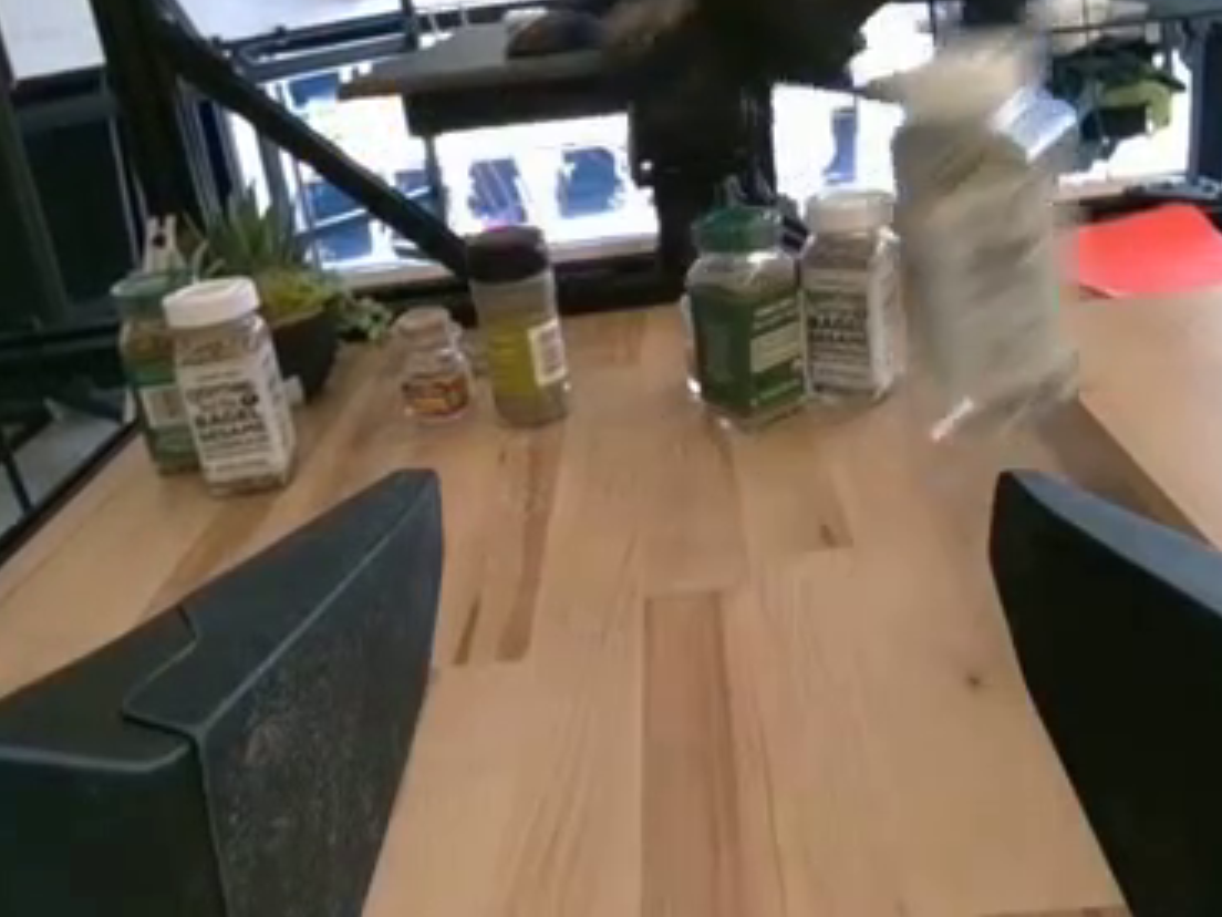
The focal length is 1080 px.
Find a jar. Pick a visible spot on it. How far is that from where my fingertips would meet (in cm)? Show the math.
Where the fingertips would meet: at (726, 515), depth ≈ 10.9 cm
Jar: at (227, 377), depth ≈ 54.9 cm
Forward = object depth − fingertip depth = 54.9 − 10.9 = 44.0 cm
Right of the fingertips ≈ -21.2 cm
Down from the fingertips ≈ 0.5 cm
Total distance = √(forward² + right² + down²) = √(44.0² + (-21.2)² + 0.5²) = 48.8 cm
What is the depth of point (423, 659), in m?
0.100
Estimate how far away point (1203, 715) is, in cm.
7.4
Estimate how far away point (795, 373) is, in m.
0.561
